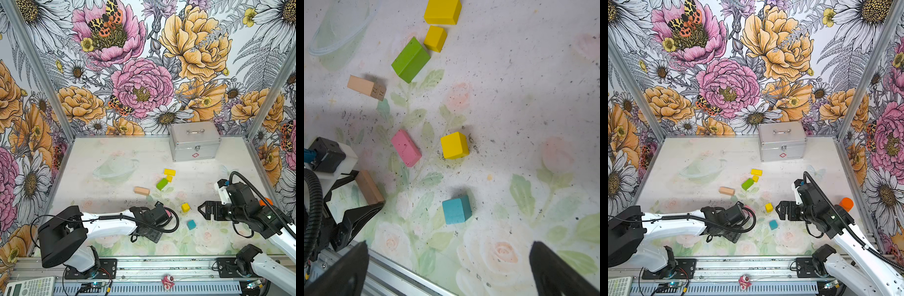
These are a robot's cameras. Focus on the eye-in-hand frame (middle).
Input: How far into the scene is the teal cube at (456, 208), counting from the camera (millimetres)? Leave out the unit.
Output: 223
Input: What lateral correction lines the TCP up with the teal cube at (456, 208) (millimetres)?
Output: 12 right
